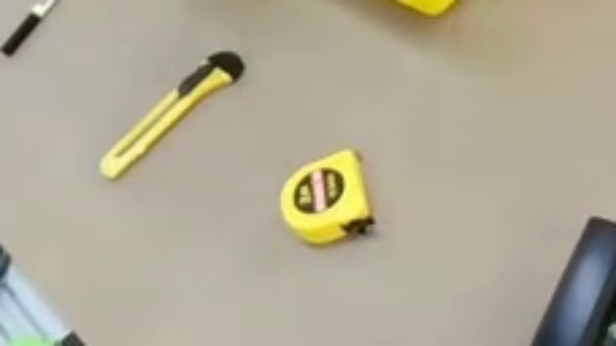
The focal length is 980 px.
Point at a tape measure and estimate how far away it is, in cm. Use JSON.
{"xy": [325, 204], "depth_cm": 66.1}
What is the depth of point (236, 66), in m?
0.796
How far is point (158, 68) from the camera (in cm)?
83.8
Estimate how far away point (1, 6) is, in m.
0.980
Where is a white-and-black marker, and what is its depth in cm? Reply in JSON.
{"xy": [36, 14], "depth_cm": 93.9}
